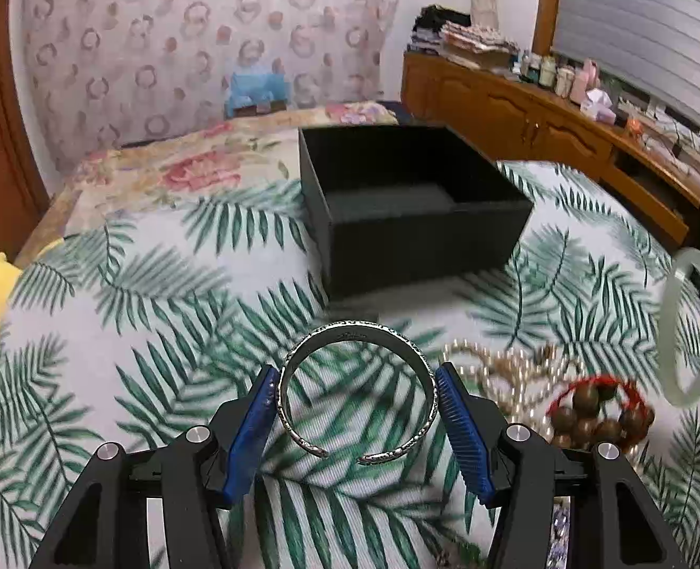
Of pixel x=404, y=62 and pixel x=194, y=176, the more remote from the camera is pixel x=404, y=62.
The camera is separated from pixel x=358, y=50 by 1657 millimeters.
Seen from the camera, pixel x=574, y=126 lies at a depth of 950 millimeters.
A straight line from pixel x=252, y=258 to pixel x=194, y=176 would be 850 millimeters long.
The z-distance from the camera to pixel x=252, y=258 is 213 millimeters.
